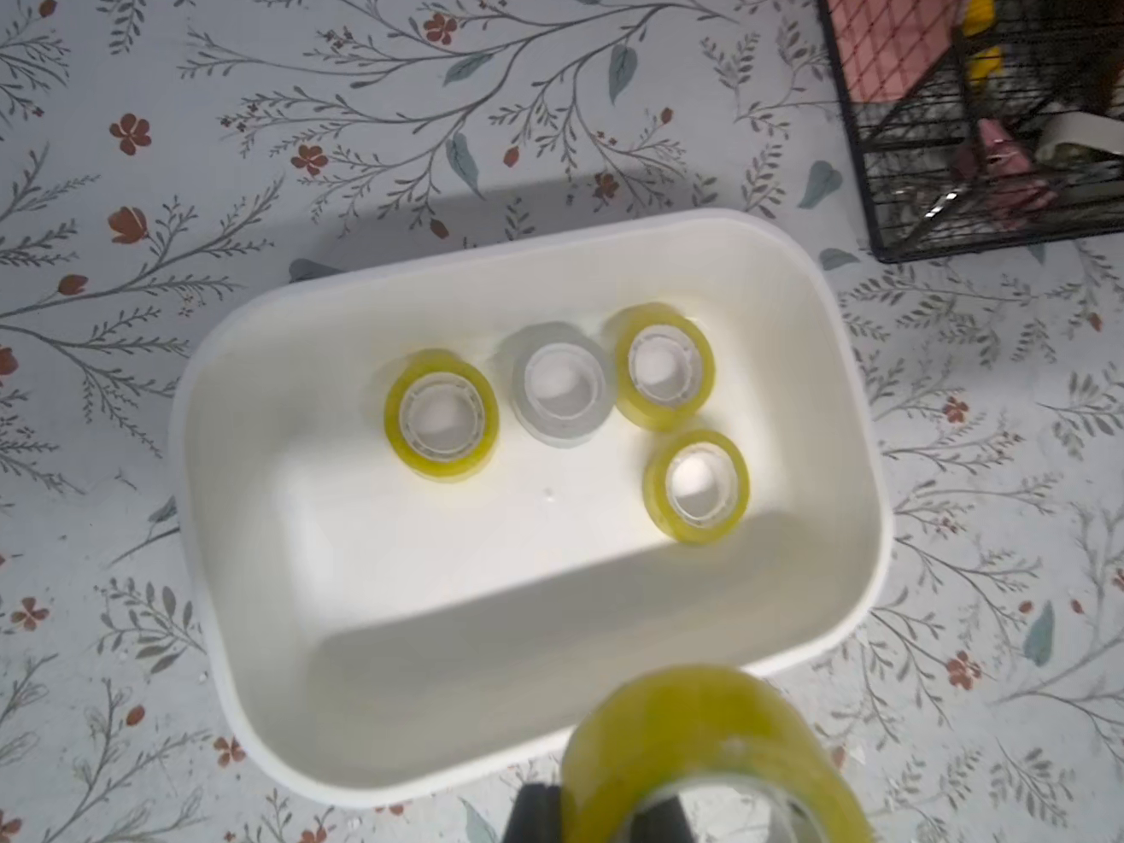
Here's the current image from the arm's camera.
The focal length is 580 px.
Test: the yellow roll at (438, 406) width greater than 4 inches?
no
